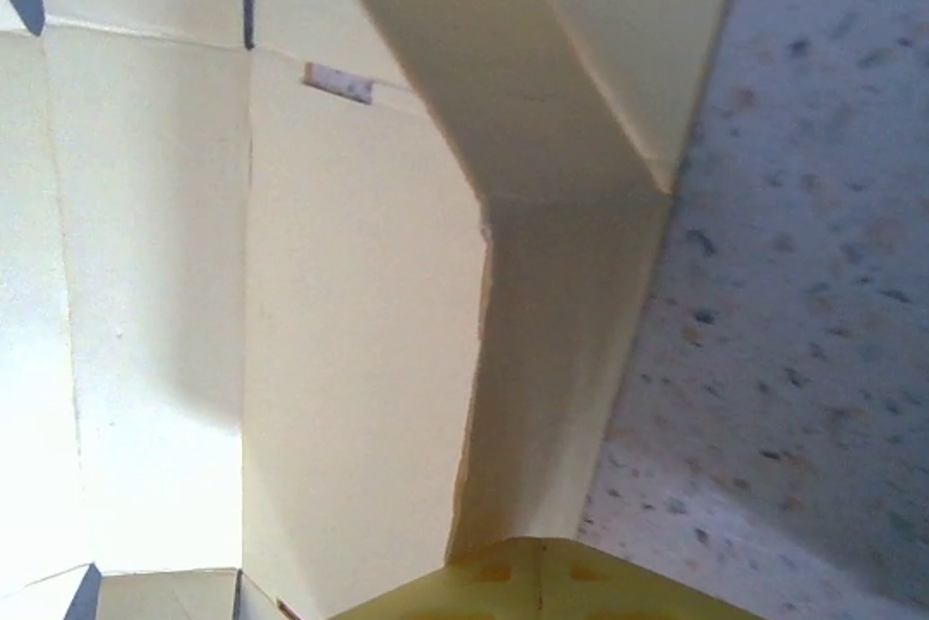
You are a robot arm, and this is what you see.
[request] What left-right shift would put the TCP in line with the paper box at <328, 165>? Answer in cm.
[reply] It comes to 4.4 centimeters left.
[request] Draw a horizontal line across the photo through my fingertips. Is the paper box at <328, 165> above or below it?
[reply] In the photo, the paper box at <328, 165> is above the fingertips.
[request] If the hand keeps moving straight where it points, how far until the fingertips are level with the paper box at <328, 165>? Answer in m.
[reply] The paper box at <328, 165> is 0.072 meters ahead.
